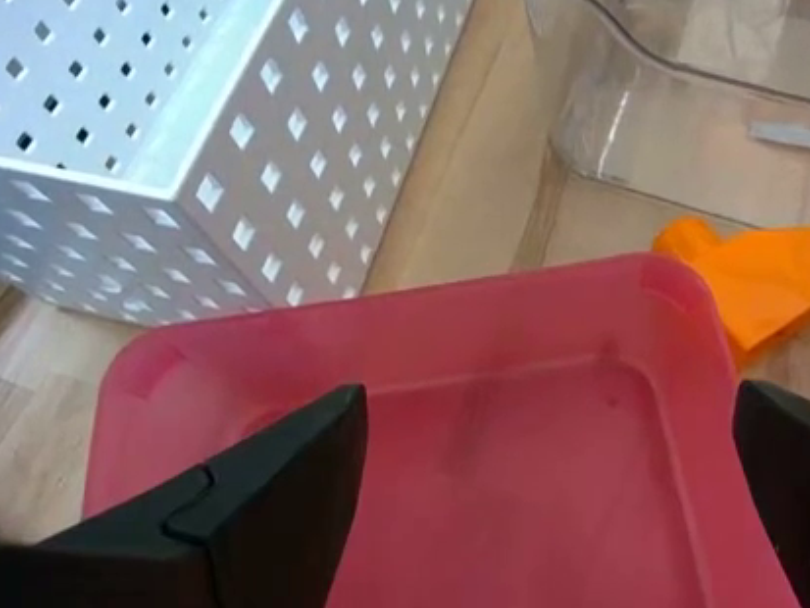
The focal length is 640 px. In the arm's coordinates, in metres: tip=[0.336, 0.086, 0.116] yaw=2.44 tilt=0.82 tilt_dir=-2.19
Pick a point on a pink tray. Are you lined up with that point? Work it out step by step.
Pink tray: pixel (556, 526)
Spot straight below the gripper: (559, 514)
Gap right in the picture ≈ -0.001 m
Gap up in the picture ≈ -0.005 m
Picture right, in the arm's axes = (cos(yaw), sin(yaw)) = (cos(2.44), sin(2.44)) = (-0.764, 0.645)
Picture up, in the arm's axes = (-sin(yaw), cos(yaw)) = (-0.645, -0.764)
Move = gap right × picture right + gap up × picture up = -0.001 × (-0.764, 0.645) + (-0.005) × (-0.645, -0.764) = (0.004, 0.003) m
New position = tip + move = (0.336, 0.086) + (0.004, 0.003) = (0.340, 0.089) m
Length of the move = √(0.004² + 0.003²) = 0.005 m
Lined up (within 0.02 m)? 0.005 < 0.02, so yes
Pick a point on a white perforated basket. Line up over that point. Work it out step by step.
White perforated basket: pixel (150, 97)
Spot straight below the gripper: (559, 514)
Gap right in the picture ≈ -0.194 m
Gap up in the picture ≈ 0.197 m
Picture right, in the arm's axes = (cos(yaw), sin(yaw)) = (cos(2.44), sin(2.44)) = (-0.764, 0.645)
Picture up, in the arm's axes = (-sin(yaw), cos(yaw)) = (-0.645, -0.764)
Move = gap right × picture right + gap up × picture up = -0.194 × (-0.764, 0.645) + 0.197 × (-0.645, -0.764) = (0.021, -0.276) m
New position = tip + move = (0.336, 0.086) + (0.021, -0.276) = (0.357, -0.190) m
Length of the move = √(0.021² + (-0.276)²) = 0.277 m
Lined up already (within 0.02 m)? 0.277 ≥ 0.02, so no
